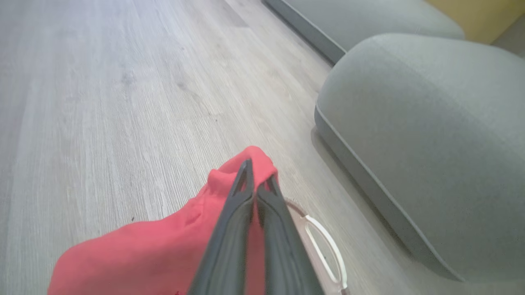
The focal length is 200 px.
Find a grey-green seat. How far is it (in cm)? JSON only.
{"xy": [430, 123], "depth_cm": 38.1}
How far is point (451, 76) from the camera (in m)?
0.387
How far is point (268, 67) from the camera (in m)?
0.941
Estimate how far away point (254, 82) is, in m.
0.844
